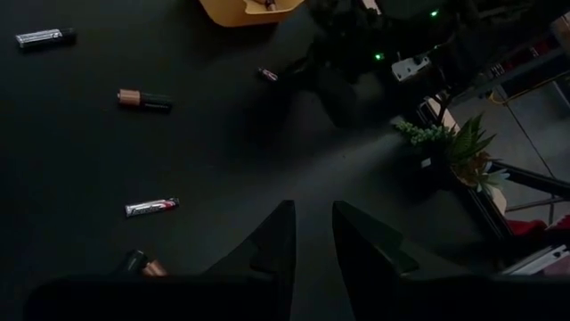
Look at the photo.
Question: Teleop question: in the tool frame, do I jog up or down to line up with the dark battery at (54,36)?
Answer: Up.

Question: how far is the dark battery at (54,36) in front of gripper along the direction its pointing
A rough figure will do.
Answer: 18cm.

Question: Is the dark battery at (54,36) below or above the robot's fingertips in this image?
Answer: Above.

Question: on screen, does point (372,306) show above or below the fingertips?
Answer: Below.

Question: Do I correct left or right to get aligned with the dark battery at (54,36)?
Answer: Left.

